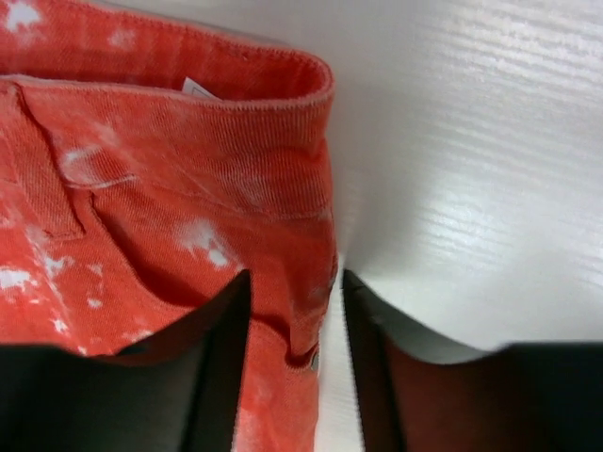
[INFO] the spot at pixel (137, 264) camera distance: 0.16 m
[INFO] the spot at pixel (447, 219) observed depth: 0.13 m
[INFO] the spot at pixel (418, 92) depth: 0.11 m
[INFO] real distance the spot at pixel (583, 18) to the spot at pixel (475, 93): 0.03 m
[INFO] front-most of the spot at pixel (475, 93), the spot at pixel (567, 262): The spot at pixel (475, 93)
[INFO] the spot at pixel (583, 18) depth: 0.09 m
